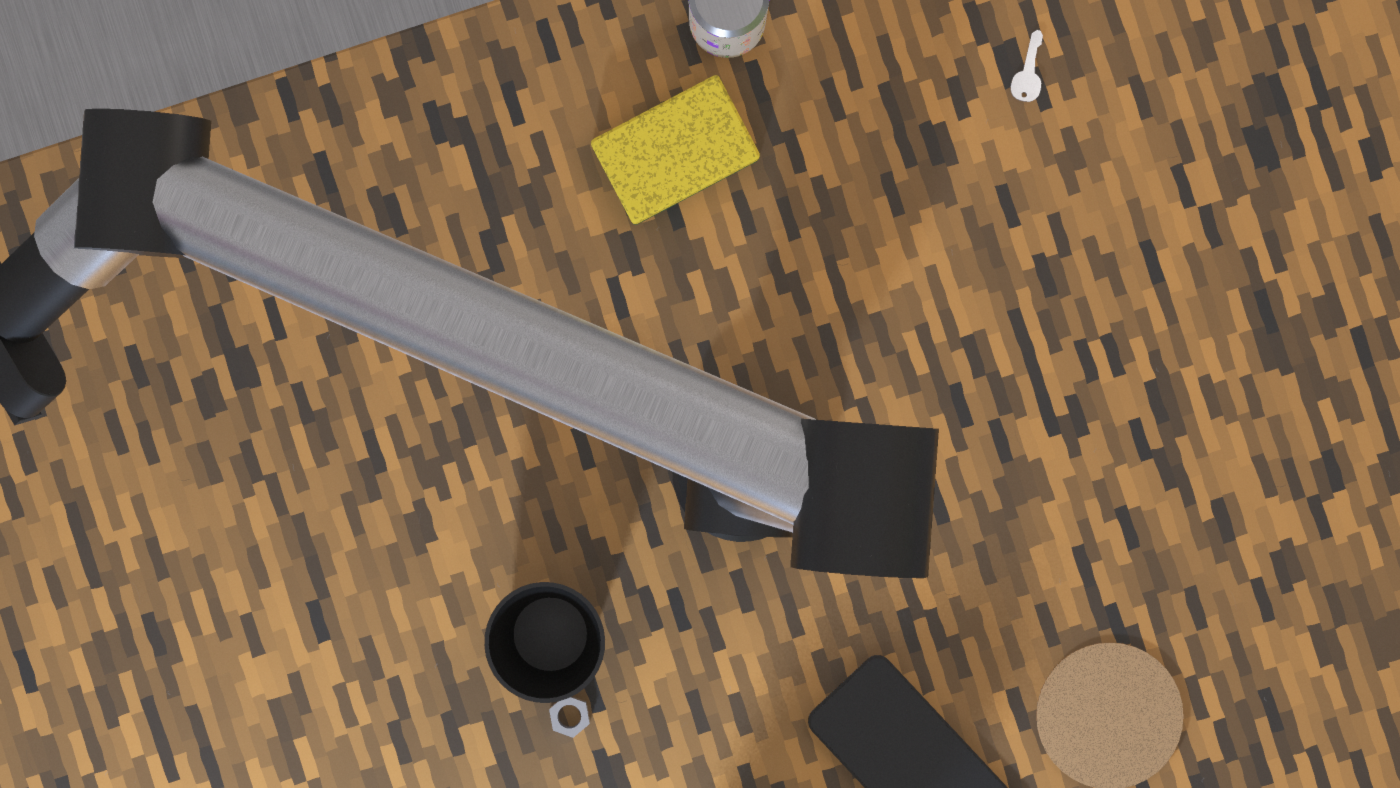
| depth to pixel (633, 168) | 2.28 metres. |
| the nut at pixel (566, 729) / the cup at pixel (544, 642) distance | 0.06 metres. |
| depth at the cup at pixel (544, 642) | 2.30 metres. |
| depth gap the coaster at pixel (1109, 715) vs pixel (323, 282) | 0.46 metres. |
